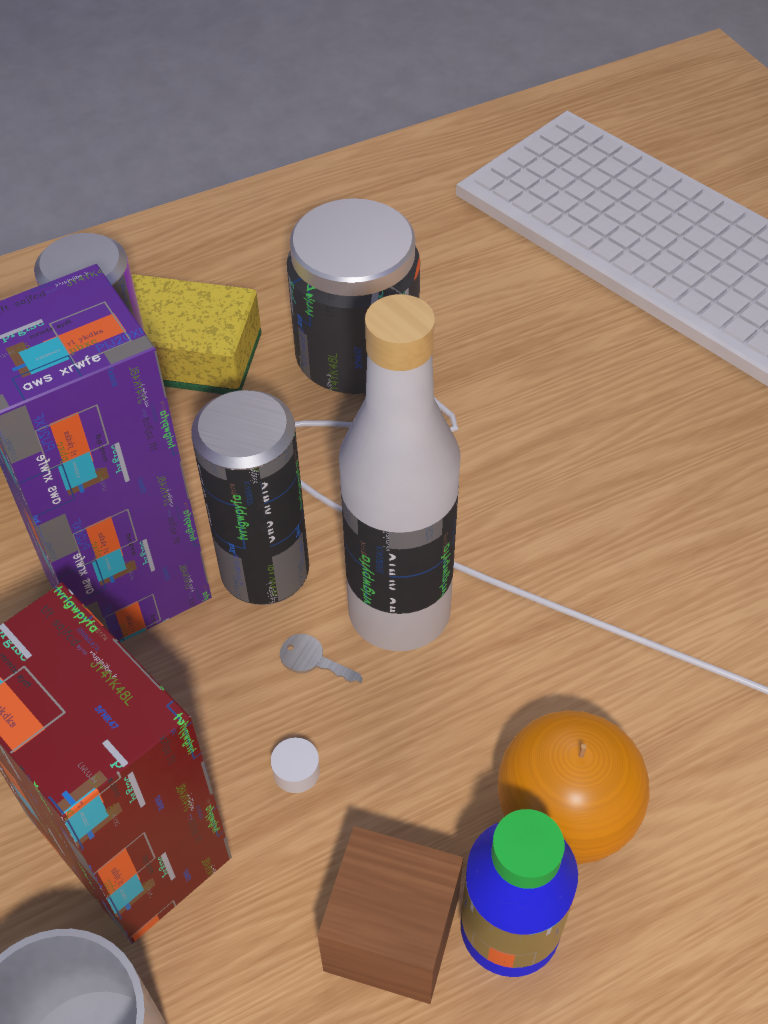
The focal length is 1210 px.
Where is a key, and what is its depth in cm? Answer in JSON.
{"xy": [312, 658], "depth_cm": 68.6}
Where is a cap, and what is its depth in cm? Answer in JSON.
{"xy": [295, 765], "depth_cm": 63.4}
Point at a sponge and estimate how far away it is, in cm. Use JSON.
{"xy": [200, 331], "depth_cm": 78.9}
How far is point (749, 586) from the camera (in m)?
0.71
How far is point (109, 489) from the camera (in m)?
0.60
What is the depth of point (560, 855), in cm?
50.9
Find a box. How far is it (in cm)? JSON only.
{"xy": [96, 454], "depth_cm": 57.6}
